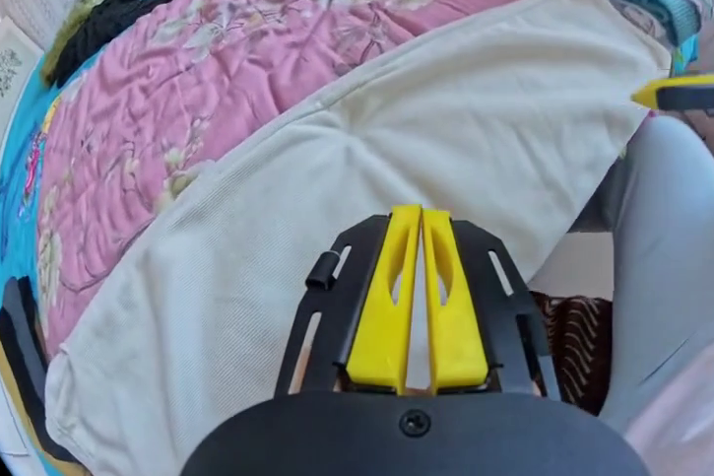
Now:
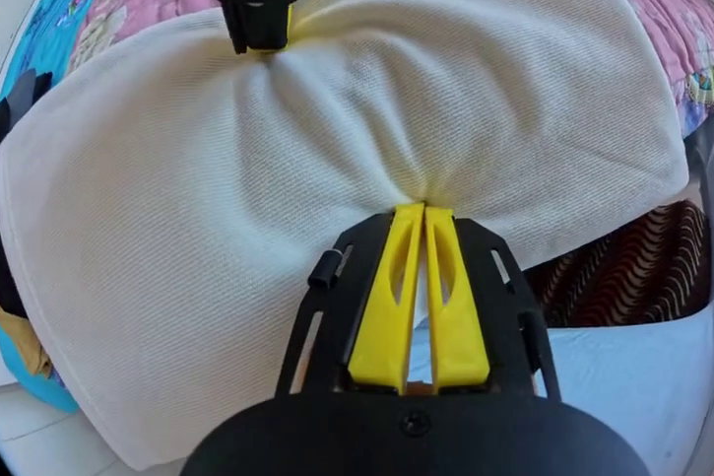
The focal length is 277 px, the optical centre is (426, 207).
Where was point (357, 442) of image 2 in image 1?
on the gripper
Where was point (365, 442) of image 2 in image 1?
on the gripper
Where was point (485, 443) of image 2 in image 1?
on the gripper
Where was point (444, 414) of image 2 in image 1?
on the gripper
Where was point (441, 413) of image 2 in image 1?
on the gripper
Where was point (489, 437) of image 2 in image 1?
on the gripper
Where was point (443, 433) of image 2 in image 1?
on the gripper
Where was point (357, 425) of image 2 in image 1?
on the gripper
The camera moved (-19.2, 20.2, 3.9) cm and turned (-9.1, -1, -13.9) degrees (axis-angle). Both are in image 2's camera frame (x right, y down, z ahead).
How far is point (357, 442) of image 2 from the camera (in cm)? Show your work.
Match in image 1: it moves with the camera, so can't triangulate
Estimated depth ~ 4.2 cm
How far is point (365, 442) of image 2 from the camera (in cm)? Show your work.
Match in image 1: it moves with the camera, so can't triangulate
Estimated depth ~ 4.2 cm
